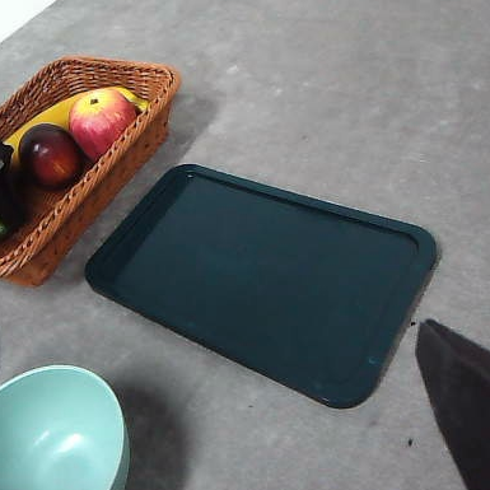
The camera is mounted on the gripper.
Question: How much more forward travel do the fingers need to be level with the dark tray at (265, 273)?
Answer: 314 millimeters from the fingertips.

